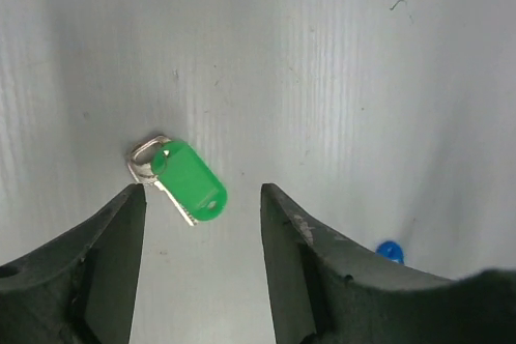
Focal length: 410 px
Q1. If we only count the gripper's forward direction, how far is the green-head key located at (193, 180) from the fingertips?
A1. 29 millimeters more.

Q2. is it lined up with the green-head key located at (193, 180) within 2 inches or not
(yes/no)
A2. yes

